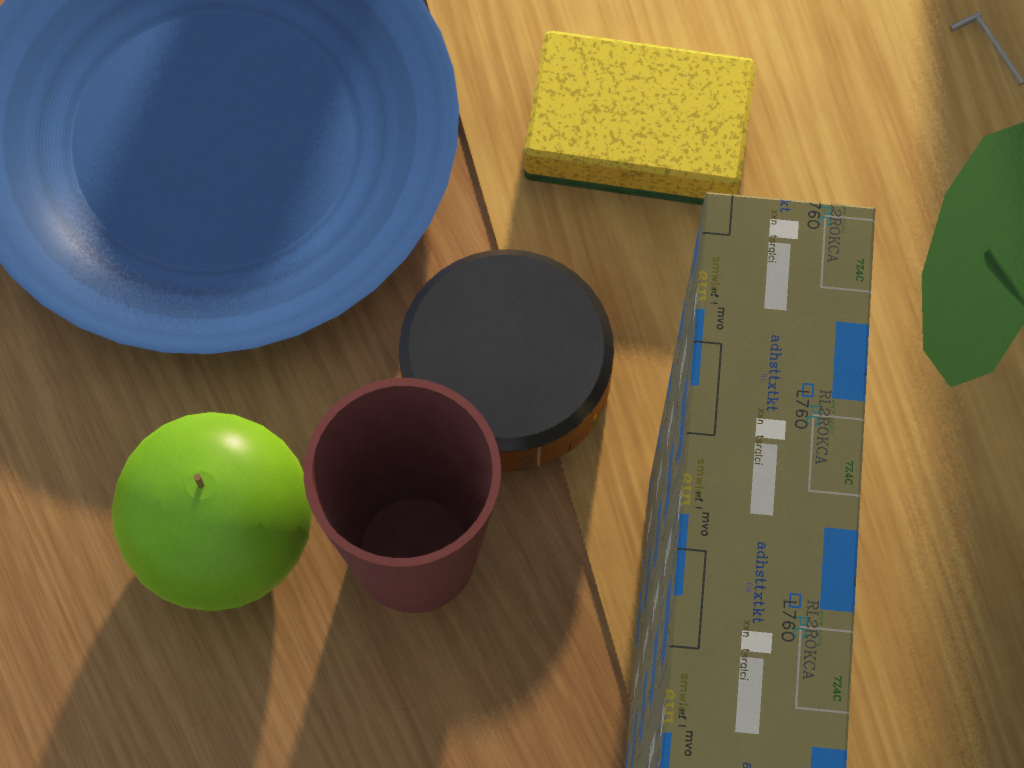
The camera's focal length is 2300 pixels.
Estimate the distance that separates the sponge near (638,118) and the can near (514,349). Report lengths in inches. Answer: Approximately 4.6 in
What's the distance to the hex key near (992,41) from the camera position? Report lengths in inches. Answer: Approximately 38.7 in
Would the spot at pixel (726,315) be farther from the viewpoint than the can near (514,349)? Answer: No
In terms of distance to the camera, which is greater: the spot at pixel (647,708) or the sponge near (638,118)? Answer: The sponge near (638,118)
